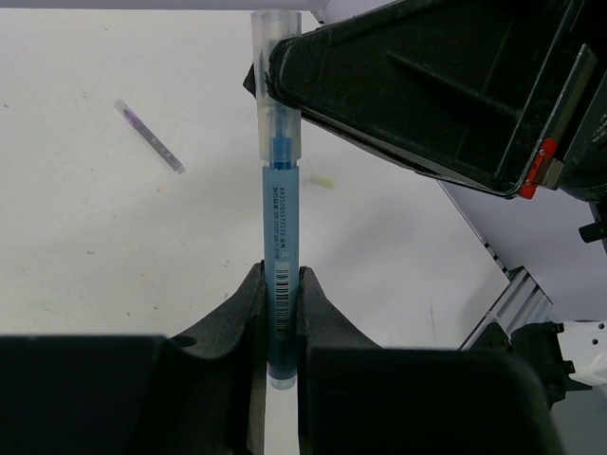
depth of the blue pen at (x=281, y=237)
A rough figure will do. Answer: ~0.11 metres.
What's the depth to the grey-purple pen at (x=150, y=136)? A rough figure will do. Answer: ~0.47 metres.
In terms of distance to the camera, which is greater: the spot at (x=211, y=432) or the spot at (x=502, y=76)? Answer: The spot at (x=502, y=76).
